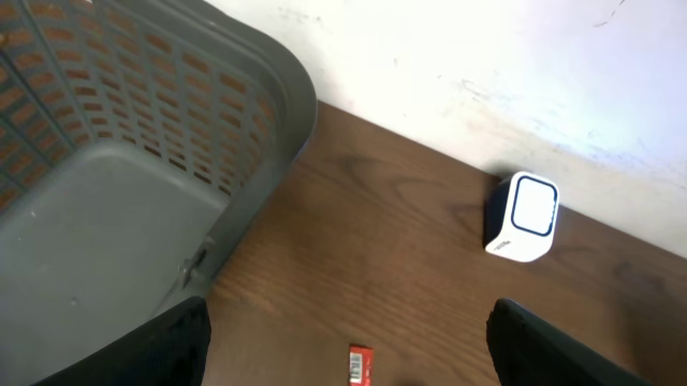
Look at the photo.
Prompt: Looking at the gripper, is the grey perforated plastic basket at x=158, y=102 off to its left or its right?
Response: left

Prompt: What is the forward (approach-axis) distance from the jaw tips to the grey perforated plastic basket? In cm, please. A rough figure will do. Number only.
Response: 31

